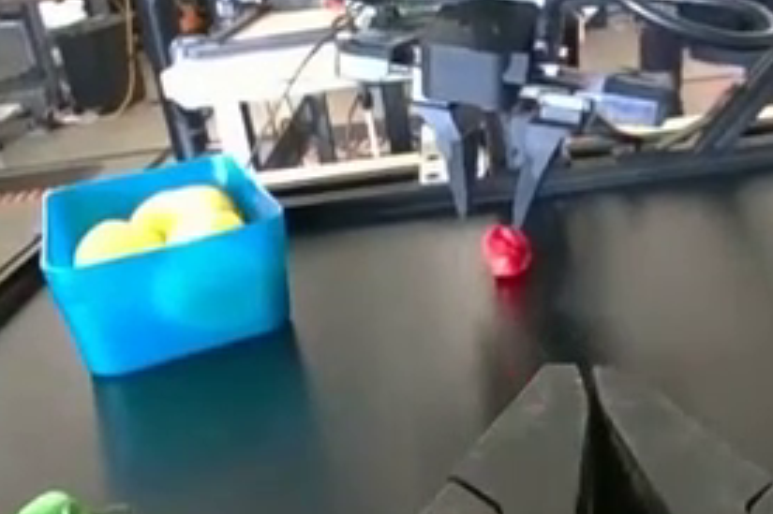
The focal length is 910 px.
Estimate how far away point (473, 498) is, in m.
0.07
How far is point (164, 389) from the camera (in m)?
0.45
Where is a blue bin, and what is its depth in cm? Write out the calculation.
Pixel: (156, 304)
Edge pixels: (51, 292), (286, 233)
Span in the image = √((286 − 51)² + (292 − 233)²) = 242 px
Actual span ≈ 11.7 cm
Distance = focal length × actual span / span in the image = 910 × 11.7 / 242 = 44.0 cm
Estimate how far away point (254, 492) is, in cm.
35.6
